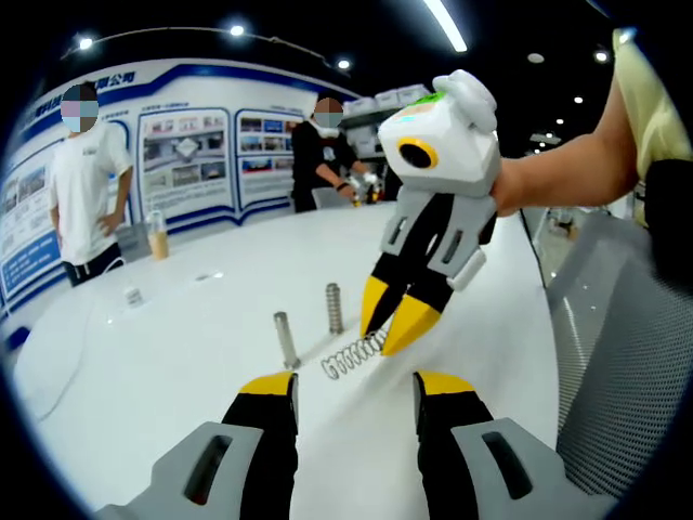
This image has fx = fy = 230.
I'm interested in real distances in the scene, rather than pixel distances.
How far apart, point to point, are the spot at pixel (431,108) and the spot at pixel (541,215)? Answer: 107.6 centimetres
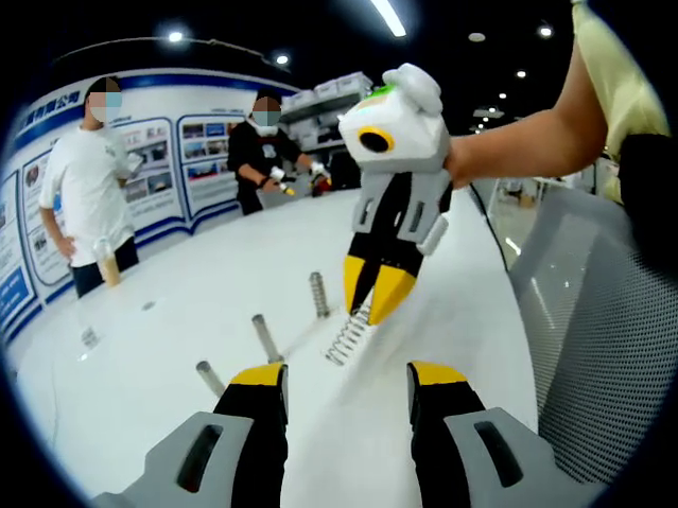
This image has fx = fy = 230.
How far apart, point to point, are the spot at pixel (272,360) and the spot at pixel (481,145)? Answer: 30.6 centimetres
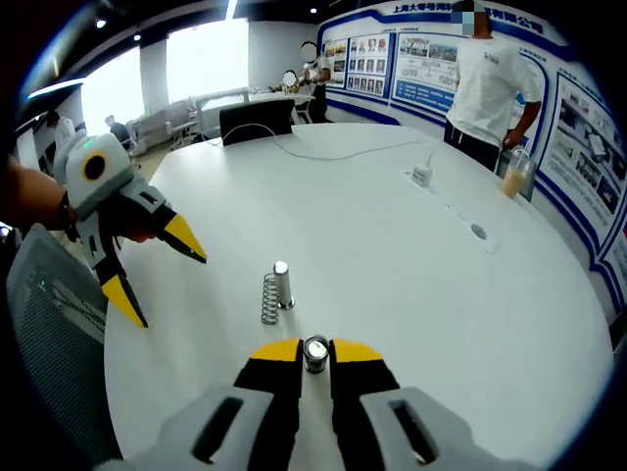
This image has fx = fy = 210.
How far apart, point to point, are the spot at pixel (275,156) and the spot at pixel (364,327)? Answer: 42.5 centimetres
